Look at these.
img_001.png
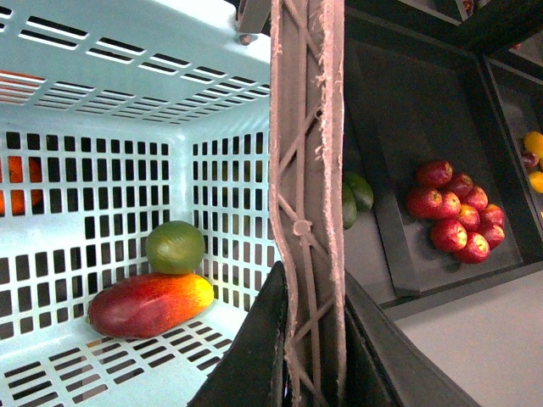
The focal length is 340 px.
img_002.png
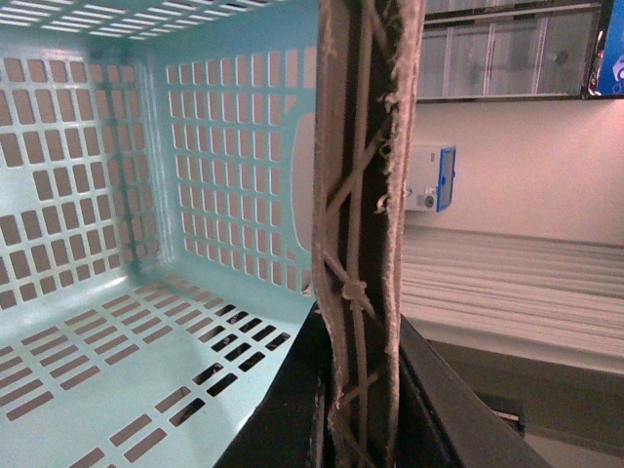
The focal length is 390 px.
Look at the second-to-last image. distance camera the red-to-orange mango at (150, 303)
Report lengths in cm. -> 30.9 cm
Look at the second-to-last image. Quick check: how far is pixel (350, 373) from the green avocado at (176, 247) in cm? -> 28.1 cm
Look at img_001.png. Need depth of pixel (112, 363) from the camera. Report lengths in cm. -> 27.6 cm
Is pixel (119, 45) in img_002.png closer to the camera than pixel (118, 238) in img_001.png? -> yes
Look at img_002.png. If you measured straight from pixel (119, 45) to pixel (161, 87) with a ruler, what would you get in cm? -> 4.1 cm
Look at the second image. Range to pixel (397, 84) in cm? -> 6.8 cm
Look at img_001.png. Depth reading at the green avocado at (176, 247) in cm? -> 32.9 cm
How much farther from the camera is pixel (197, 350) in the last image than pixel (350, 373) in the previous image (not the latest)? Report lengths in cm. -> 21.3 cm
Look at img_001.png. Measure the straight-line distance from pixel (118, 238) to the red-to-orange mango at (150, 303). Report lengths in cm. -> 8.2 cm
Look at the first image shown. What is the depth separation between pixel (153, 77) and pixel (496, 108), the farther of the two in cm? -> 76.5 cm
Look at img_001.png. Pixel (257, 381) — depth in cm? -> 5.9 cm
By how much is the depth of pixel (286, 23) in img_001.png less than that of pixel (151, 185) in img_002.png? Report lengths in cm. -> 27.4 cm
